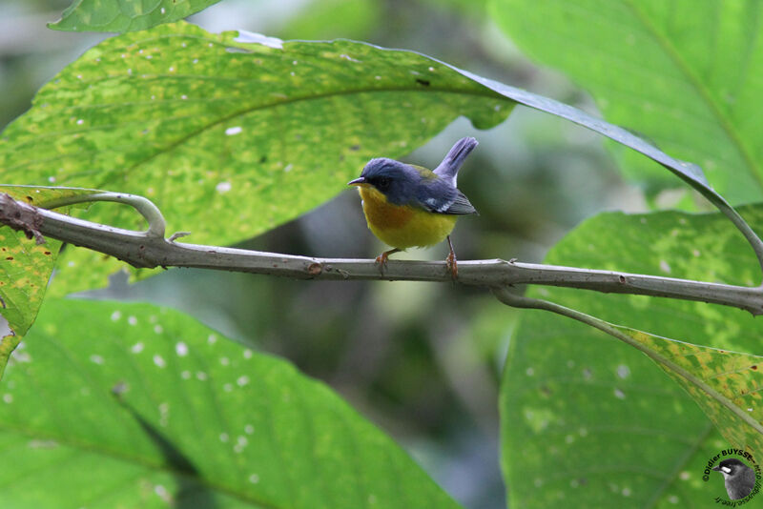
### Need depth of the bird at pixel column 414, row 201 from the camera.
26.2 inches

